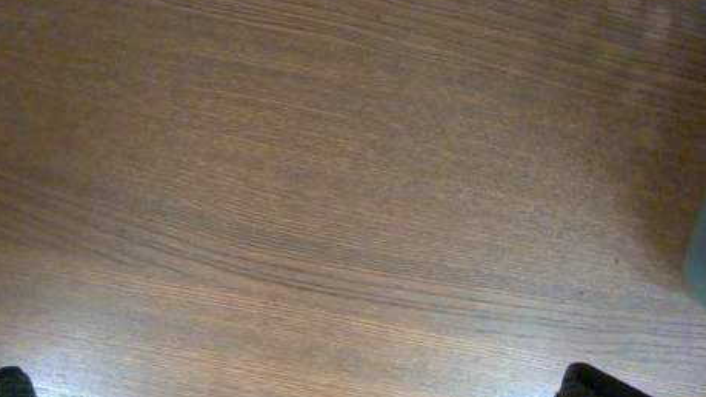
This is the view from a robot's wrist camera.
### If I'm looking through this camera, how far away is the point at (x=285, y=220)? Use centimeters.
That's 33.0 centimeters.

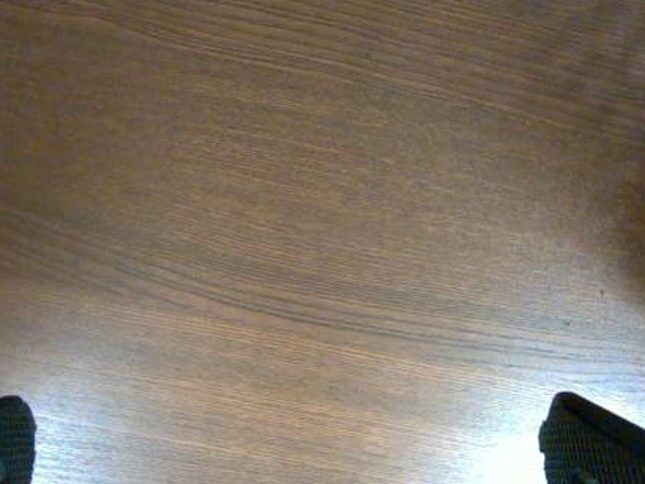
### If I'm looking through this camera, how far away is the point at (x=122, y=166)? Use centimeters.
That's 32.0 centimeters.

